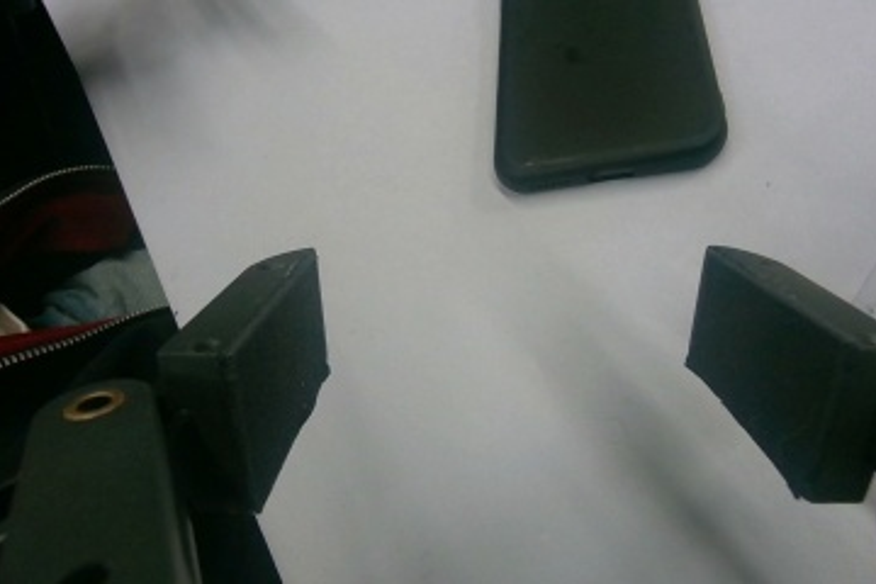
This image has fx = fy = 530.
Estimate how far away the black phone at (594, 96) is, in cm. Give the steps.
True size ~ 7.9 cm
Edge pixels: (497, 96), (721, 96)
Size in pixels = 721 - 497 = 224 px
Distance from the camera = focal length * true size / size in pixels = 530 * 7.9 / 224 = 18.7 cm
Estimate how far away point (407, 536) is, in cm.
14.8
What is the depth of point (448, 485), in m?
0.151
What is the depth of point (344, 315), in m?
0.191
